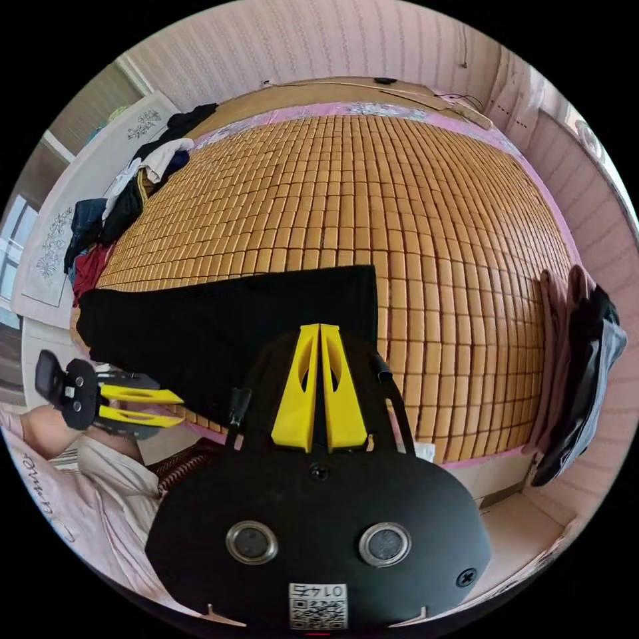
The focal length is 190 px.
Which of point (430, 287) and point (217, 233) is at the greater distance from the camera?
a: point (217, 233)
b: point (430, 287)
a

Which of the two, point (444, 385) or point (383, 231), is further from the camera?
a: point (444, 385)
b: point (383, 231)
b

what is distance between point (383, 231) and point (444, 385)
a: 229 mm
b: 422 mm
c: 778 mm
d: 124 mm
a

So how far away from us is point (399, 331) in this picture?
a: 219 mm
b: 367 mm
a

